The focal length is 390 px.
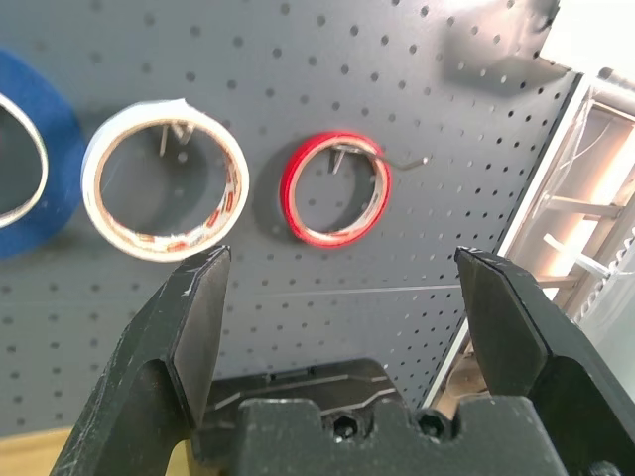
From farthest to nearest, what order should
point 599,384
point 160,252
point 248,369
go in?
point 248,369 → point 160,252 → point 599,384

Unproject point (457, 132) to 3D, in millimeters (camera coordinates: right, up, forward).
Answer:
(124, 90, 333)

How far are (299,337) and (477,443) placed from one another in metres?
0.33

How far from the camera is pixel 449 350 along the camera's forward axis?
485 mm

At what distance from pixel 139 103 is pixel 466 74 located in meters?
0.24

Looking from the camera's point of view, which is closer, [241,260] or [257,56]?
[257,56]

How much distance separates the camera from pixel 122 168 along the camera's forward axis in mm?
242

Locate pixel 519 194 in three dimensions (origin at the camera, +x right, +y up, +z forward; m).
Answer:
(0.214, 0.045, 0.405)

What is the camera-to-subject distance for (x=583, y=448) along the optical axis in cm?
7.1

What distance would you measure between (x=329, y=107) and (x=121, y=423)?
248mm

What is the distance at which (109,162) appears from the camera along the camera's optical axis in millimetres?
238

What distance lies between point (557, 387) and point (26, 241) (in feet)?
0.87

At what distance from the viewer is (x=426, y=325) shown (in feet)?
1.45

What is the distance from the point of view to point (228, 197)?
256 millimetres

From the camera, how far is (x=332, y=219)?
323mm

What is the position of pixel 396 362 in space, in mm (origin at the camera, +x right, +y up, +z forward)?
(96, -143, 449)

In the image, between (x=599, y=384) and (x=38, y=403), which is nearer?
(x=599, y=384)

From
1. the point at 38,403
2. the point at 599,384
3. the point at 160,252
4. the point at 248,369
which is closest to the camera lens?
the point at 599,384

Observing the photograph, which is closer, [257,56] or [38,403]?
[257,56]

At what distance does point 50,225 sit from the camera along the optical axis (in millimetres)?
229

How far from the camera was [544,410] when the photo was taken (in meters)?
0.08

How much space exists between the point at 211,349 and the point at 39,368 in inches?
9.91

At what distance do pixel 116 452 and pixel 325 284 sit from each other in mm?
291
